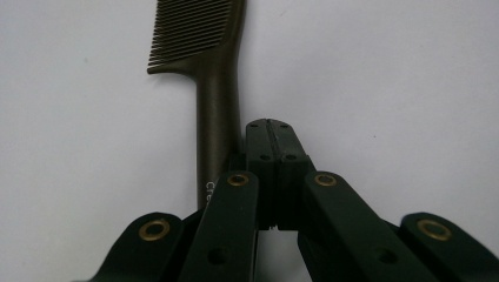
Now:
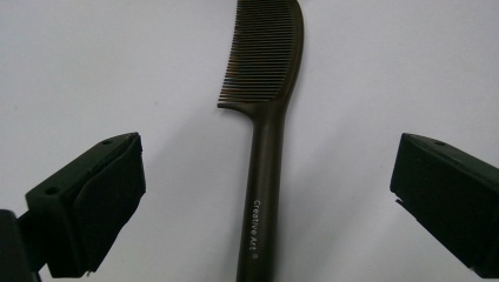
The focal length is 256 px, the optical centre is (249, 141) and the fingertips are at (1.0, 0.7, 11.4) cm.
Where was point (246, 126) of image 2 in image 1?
[188, 90]
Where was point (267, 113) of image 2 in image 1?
[212, 63]
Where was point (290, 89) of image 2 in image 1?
[237, 29]
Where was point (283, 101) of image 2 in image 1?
[230, 45]
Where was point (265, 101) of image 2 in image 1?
[207, 51]
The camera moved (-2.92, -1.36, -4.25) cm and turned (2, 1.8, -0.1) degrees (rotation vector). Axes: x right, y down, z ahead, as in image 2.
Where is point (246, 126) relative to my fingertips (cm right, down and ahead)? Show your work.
In image 1: (188, 90)
Lens distortion: small
Corrected for the turn = (188, 90) rotated by (-2, -1.8, 0.1) degrees = (180, 99)
Parallax in x = 180 - 246 = -66 px
Pixels from centre = 180 - 249 = -69 px
Depth = (focal length · move right - pixels from centre · move ahead) / parallax = (256 · (-2.92) - (-69) · (-4.25)) / (-66) = (-747.52 - 293.25) / (-66) = -1040.77 / (-66) = 15.8 cm
Right of the camera = (x - centre x) · depth / focal length = (246 - 249) · 15.8 / 256 = -0.2 cm
Down from the camera = (y - centre y) · depth / focal length = (126 - 141) · 15.8 / 256 = -0.9 cm
From the fingertips = (right, down, depth) - fingertips = (-0.2, -0.9, 15.8) - (1.0, 0.7, 11.4) = (-1.2, -1.6, 4.4) cm
Would the fingertips close on that exact spot? no
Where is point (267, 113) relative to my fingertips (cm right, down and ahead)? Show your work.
In image 1: (212, 63)
Lens distortion: small
Corrected for the turn = (212, 63) rotated by (-2, -1.8, 0.1) degrees = (204, 72)
Parallax in x = 204 - 267 = -63 px
Pixels from centre = 204 - 249 = -45 px
Depth = (focal length · move right - pixels from centre · move ahead) / parallax = (256 · (-2.92) - (-45) · (-4.25)) / (-63) = (-747.52 - 191.25) / (-63) = -938.77 / (-63) = 14.9 cm
Right of the camera = (x - centre x) · depth / focal length = (267 - 249) · 14.9 / 256 = 1.0 cm
Down from the camera = (y - centre y) · depth / focal length = (113 - 141) · 14.9 / 256 = -1.6 cm
From the fingertips = (right, down, depth) - fingertips = (1.0, -1.6, 14.9) - (1.0, 0.7, 11.4) = (0.0, -2.3, 3.5) cm
Would the fingertips close on that exact spot? no
